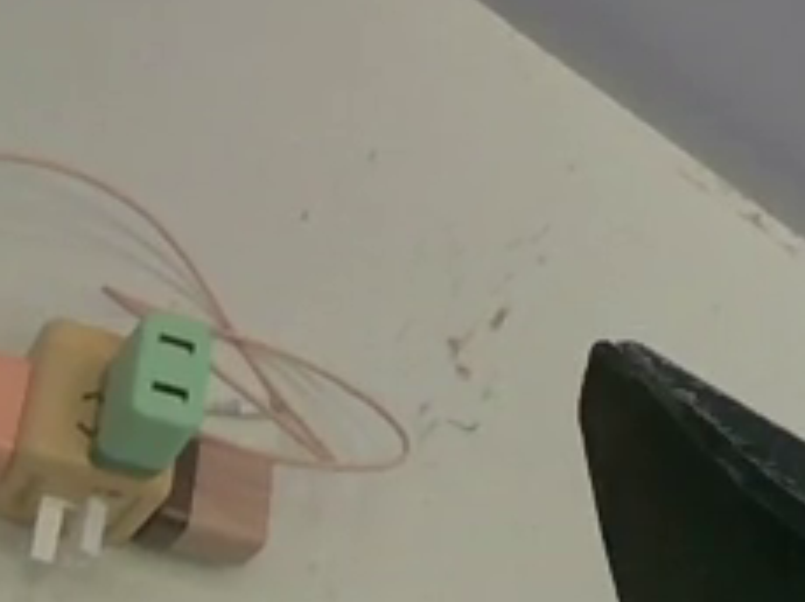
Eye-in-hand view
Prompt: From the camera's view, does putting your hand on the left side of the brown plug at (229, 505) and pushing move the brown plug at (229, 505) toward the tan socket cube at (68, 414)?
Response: No.

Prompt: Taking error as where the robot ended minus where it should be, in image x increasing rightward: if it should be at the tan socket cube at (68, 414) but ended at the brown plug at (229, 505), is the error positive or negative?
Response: Positive.

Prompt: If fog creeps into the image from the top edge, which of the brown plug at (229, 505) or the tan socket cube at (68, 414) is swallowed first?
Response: The tan socket cube.

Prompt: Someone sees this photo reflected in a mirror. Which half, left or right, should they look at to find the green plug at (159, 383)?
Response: Right.

